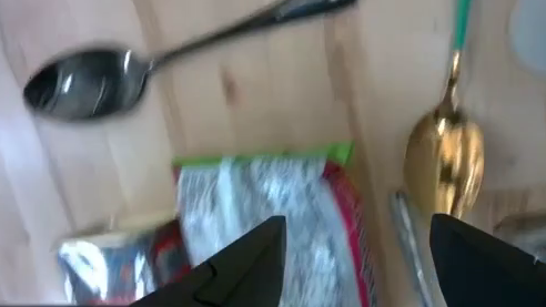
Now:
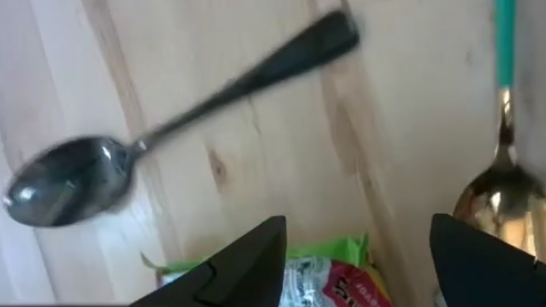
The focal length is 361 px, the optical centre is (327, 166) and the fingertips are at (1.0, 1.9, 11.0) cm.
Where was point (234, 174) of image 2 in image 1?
[242, 92]
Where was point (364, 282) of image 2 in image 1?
[344, 182]
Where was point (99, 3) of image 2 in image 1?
out of view
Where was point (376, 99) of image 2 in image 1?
[365, 48]
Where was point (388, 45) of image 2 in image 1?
[379, 8]
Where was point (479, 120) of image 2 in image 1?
[436, 72]
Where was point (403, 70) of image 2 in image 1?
[387, 28]
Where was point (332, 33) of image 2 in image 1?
out of view
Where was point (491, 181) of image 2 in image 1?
[438, 115]
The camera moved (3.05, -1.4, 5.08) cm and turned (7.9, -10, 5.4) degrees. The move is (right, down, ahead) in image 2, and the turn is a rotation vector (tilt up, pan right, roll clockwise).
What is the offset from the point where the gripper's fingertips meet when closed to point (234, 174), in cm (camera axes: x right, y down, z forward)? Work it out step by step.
In image 1: (242, 92)
Lens distortion: small
Without the rotation = (242, 92) rotated by (-7.9, 10, -5.4) degrees = (303, 149)
Parallax in x = 303 - 234 = 69 px
Pixels from centre = 303 - 327 = -24 px
Depth = (focal length · move right - pixels from centre · move ahead) / parallax = (361 · 3.05 - (-24) · 5.08) / 69 = (1101.05 - (-121.92)) / 69 = 1222.97 / 69 = 17.7 cm
Right of the camera = (x - centre x) · depth / focal length = (234 - 327) · 17.7 / 361 = -4.6 cm
Down from the camera = (y - centre y) · depth / focal length = (174 - 166) · 17.7 / 361 = 0.4 cm
Offset = (right, down, depth) - fingertips = (-4.6, 0.4, 17.7) - (1.0, 1.9, 11.0) = (-5.6, -1.5, 6.7) cm
Would the fingertips close on that exact spot? no
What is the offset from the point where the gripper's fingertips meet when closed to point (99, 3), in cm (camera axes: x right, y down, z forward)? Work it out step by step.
In image 1: out of view, so can't triangulate
Depth by eye ≈ 19.1 cm
Right of the camera ≈ -12.2 cm
Down from the camera ≈ -8.7 cm
Offset = (right, down, depth) - fingertips = (-12.2, -8.7, 19.1) - (1.0, 1.9, 11.0) = (-13.2, -10.6, 8.1) cm
Would the fingertips close on that exact spot? no
